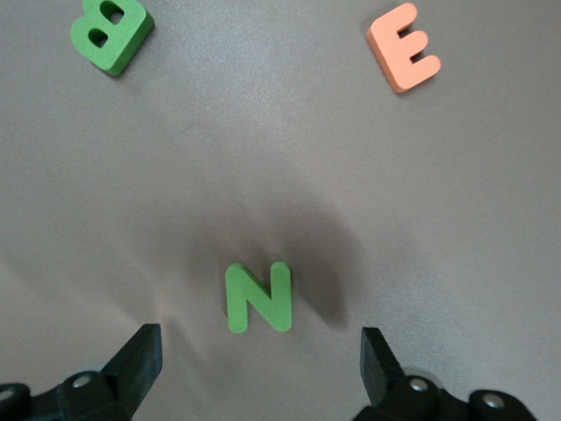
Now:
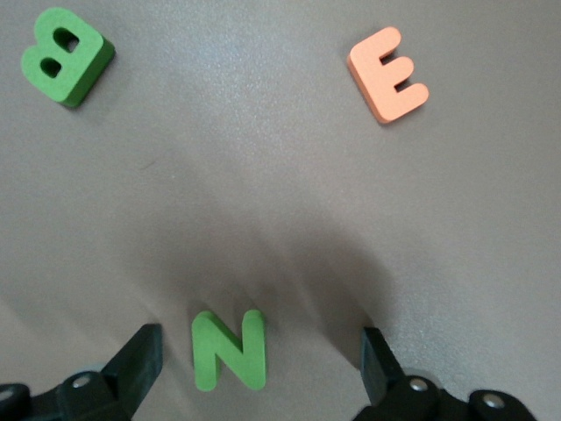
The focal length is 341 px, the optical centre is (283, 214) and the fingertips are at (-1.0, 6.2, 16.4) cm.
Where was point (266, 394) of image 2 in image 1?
[290, 337]
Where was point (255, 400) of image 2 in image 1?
[280, 343]
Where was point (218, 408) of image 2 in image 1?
[248, 349]
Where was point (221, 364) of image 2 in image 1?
[251, 309]
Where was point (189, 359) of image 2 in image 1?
[222, 306]
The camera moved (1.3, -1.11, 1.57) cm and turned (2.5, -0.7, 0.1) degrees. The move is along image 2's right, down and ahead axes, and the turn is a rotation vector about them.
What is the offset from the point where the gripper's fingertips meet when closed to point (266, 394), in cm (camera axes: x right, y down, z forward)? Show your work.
In image 1: (290, 337)
Lens distortion: small
Corrected for the turn = (290, 337) rotated by (-2.5, 0.7, -0.1) degrees = (295, 354)
Parallax in y = 354 - 394 = -40 px
Pixels from centre = 354 - 214 = 140 px
Depth = (focal length * move down - pixels from centre * move ahead) / parallax = (341 * (-1.11) - 140 * 1.57) / (-40) = (-378.51 - 219.8) / (-40) = -598.31 / (-40) = 15.0 cm
Right of the camera = (x - centre x) * depth / focal length = (266 - 283) * 15.0 / 341 = -0.7 cm
Down from the camera = (y - centre y) * depth / focal length = (394 - 214) * 15.0 / 341 = 7.9 cm
Offset = (right, down, depth) - fingertips = (-0.7, 7.9, 15.0) - (-1.0, 6.2, 16.4) = (0.3, 1.7, -1.4) cm
Between the fingers? maybe
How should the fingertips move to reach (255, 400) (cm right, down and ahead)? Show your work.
In image 1: (280, 343)
Lens distortion: small
Corrected for the turn = (280, 343) rotated by (-2.5, 0.7, -0.1) degrees = (284, 360)
Parallax in y = 360 - 400 = -40 px
Pixels from centre = 360 - 214 = 146 px
Depth = (focal length * move down - pixels from centre * move ahead) / parallax = (341 * (-1.11) - 146 * 1.57) / (-40) = (-378.51 - 229.22) / (-40) = -607.73 / (-40) = 15.2 cm
Right of the camera = (x - centre x) * depth / focal length = (255 - 283) * 15.2 / 341 = -1.2 cm
Down from the camera = (y - centre y) * depth / focal length = (400 - 214) * 15.2 / 341 = 8.3 cm
Offset = (right, down, depth) - fingertips = (-1.2, 8.3, 15.2) - (-1.0, 6.2, 16.4) = (-0.2, 2.1, -1.2) cm
Between the fingers? no
